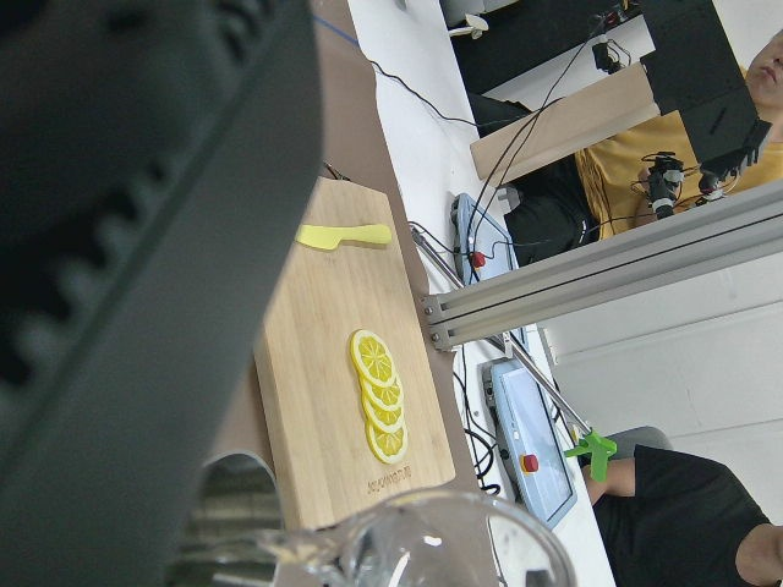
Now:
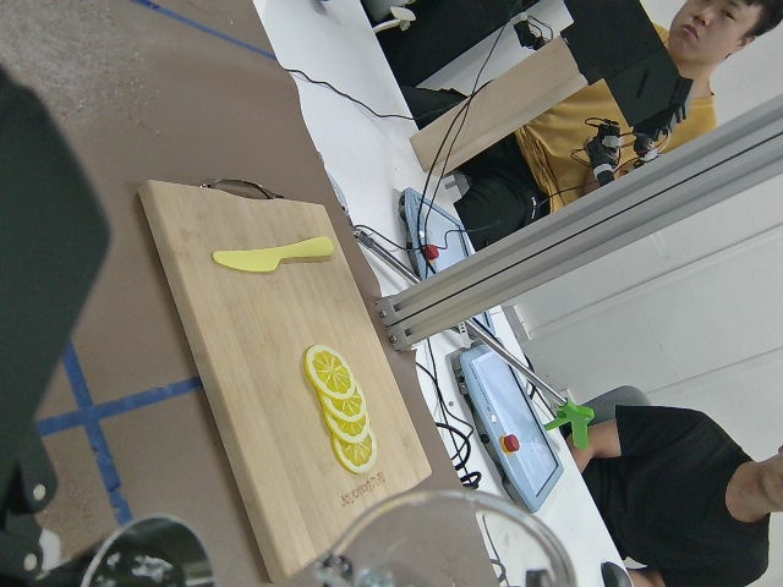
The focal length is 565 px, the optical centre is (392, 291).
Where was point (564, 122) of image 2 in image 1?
[626, 150]
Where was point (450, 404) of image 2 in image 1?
[476, 413]
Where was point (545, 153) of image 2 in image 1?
[602, 179]
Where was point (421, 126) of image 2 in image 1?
[482, 134]
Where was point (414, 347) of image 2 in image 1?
[454, 349]
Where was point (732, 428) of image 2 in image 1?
[750, 488]
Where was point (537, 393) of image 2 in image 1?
[561, 418]
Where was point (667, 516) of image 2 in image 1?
[673, 565]
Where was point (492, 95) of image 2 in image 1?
[560, 113]
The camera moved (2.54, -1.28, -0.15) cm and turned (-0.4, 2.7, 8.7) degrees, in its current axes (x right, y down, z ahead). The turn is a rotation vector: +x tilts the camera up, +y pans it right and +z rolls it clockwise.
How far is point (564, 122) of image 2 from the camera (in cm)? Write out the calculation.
Same point in image 1: (626, 150)
Lens distortion: small
Without the rotation = (626, 150) rotated by (0.4, -2.7, -8.7) degrees = (572, 117)
Parallax in x = 572 - 564 = 8 px, too small to triangulate
Estimated depth ≈ 158.6 cm
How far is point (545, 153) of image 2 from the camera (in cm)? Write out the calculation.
Same point in image 1: (602, 179)
Lens distortion: small
Without the rotation = (602, 179) rotated by (0.4, -2.7, -8.7) degrees = (553, 149)
Parallax in x = 553 - 545 = 8 px, too small to triangulate
Estimated depth ≈ 159.7 cm
